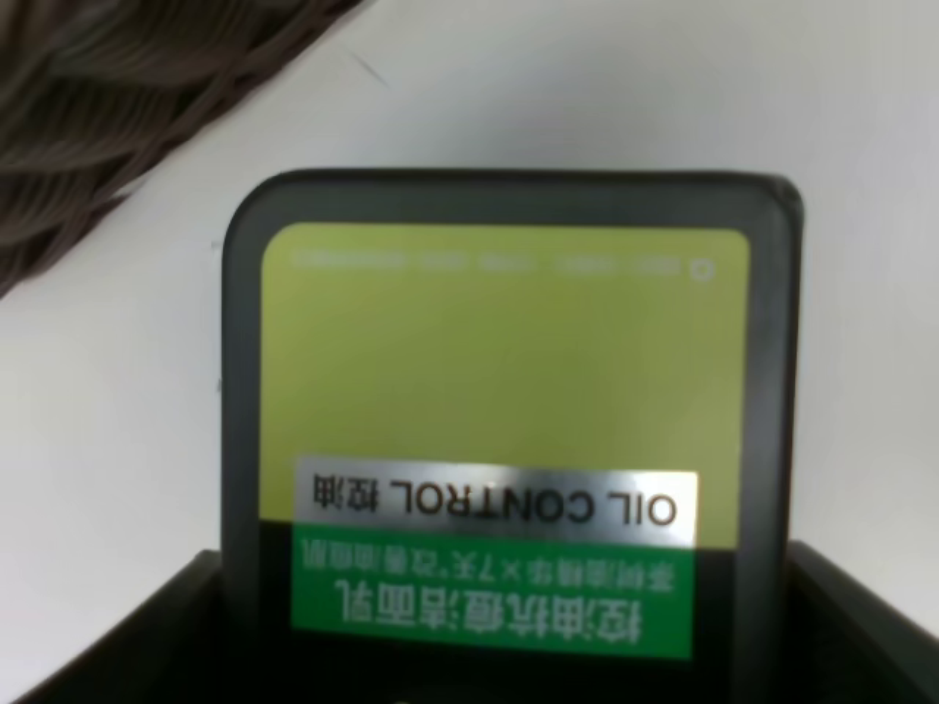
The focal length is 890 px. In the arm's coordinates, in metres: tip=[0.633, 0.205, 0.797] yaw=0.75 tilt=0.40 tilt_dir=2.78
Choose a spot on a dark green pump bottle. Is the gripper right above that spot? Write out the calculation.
Dark green pump bottle: pixel (499, 426)
Spot straight below the gripper: (501, 572)
Gap right in the image ≈ 0.005 m
Gap up in the image ≈ 0.024 m
Image right, in the arm's axes = (cos(yaw), sin(yaw)) = (cos(0.75), sin(0.75)) = (0.732, 0.682)
Image up, in the arm's axes = (-sin(yaw), cos(yaw)) = (-0.682, 0.732)
Move = gap right · image right + gap up · image up = 0.005 · (0.732, 0.682) + 0.024 · (-0.682, 0.732) = (-0.013, 0.021) m
Goal = tip + move = (0.633, 0.205) + (-0.013, 0.021) = (0.620, 0.226) m
Length of the move = √((-0.013)² + 0.021²) = 0.025 m
Lined up (within 0.02 m)? 0.025 ≥ 0.02, so no
